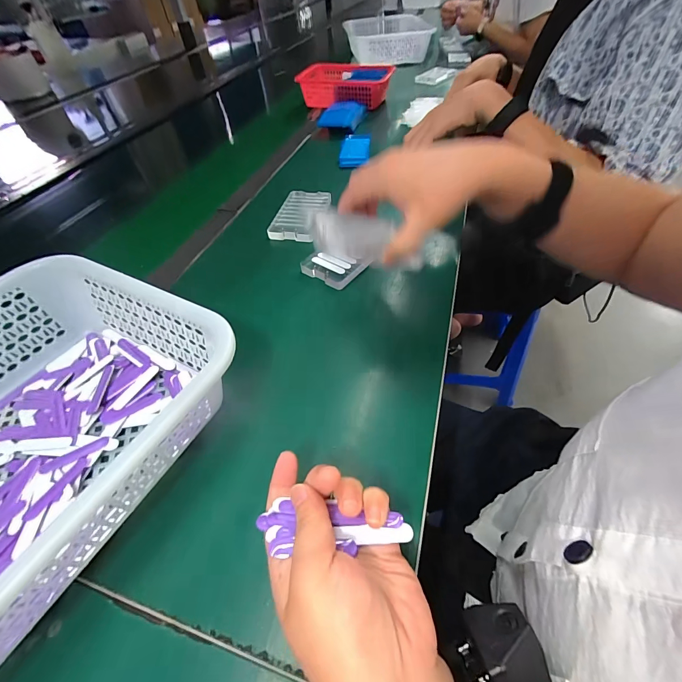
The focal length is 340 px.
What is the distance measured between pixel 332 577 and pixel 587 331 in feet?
3.677

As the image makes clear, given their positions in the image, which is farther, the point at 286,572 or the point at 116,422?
the point at 116,422

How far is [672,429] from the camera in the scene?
0.176 m

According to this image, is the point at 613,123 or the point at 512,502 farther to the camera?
the point at 613,123

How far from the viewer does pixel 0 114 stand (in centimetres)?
125.4

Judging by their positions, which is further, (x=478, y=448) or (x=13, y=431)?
(x=478, y=448)

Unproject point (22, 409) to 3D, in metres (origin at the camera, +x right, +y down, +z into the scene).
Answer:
(-0.298, 0.064, 0.317)

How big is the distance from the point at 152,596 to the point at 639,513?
288 mm

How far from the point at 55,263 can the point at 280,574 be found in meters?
0.350

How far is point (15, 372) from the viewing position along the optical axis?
335 mm

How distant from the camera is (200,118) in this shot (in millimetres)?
1176

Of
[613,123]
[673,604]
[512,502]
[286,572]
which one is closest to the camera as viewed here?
[673,604]

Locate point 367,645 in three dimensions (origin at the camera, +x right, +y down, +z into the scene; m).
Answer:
(0.011, 0.129, 0.144)

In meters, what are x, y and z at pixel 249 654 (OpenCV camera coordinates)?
(-0.054, 0.186, 0.201)

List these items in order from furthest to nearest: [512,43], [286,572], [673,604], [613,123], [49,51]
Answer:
[49,51] > [512,43] > [613,123] > [286,572] > [673,604]

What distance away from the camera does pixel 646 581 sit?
0.487ft

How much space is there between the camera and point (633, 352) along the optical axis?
0.965 metres

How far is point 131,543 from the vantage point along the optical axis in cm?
24.1

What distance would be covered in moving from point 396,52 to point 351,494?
1.399 meters

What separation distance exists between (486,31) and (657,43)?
104.1 centimetres

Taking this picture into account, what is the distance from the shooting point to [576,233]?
11.79 inches

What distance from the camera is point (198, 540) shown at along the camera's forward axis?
248 millimetres

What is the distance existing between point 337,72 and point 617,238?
880mm
